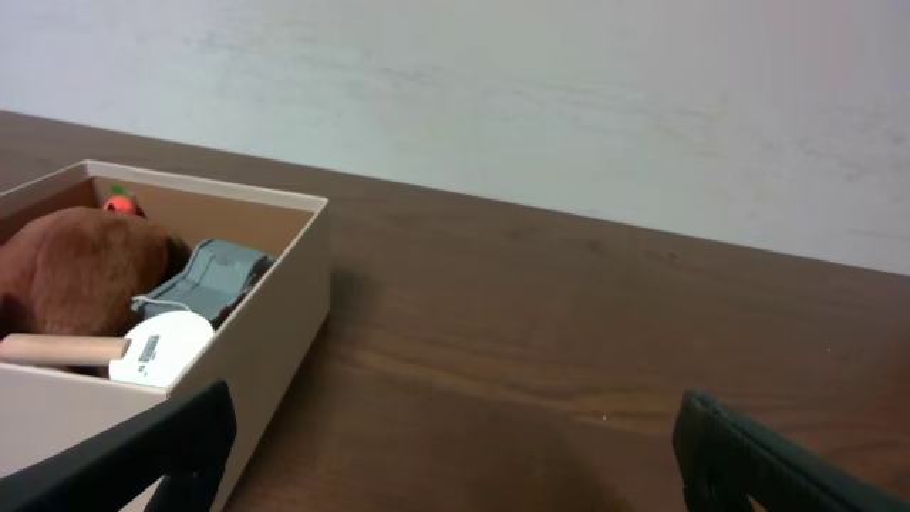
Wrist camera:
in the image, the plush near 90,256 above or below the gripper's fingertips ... above
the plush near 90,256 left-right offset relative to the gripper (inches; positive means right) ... -8
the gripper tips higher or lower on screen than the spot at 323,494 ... higher
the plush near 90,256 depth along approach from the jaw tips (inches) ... 7
